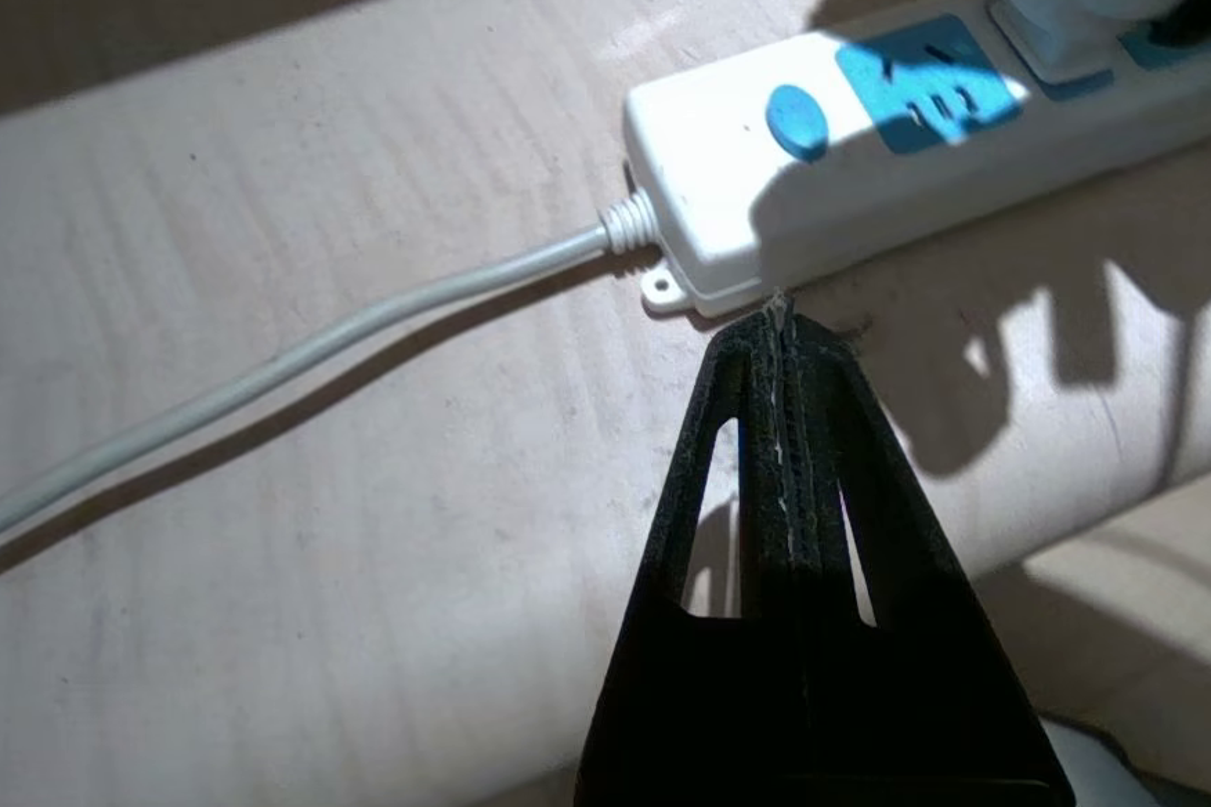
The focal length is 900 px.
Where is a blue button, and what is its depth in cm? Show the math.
Location: (796, 116)
Endpoints: (770, 95), (826, 151)
Apparent size = sqrt((826 - 770)^2 + (151 - 95)^2) = 79 px
Physical size: about 1.7 cm
Distance = focal length * physical size / apparent size = 900 * 1.7 / 79 = 19.4 cm
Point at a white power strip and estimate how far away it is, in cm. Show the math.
Location: (877, 130)
Endpoints: (922, 0), (990, 212)
Apparent size = sqrt((990 - 922)^2 + (212 - 0)^2) = 223 px
Physical size: about 5.0 cm
Distance = focal length * physical size / apparent size = 900 * 5.0 / 223 = 20.2 cm
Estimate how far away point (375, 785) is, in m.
0.19
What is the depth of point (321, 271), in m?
0.22
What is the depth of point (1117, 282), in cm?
22.4
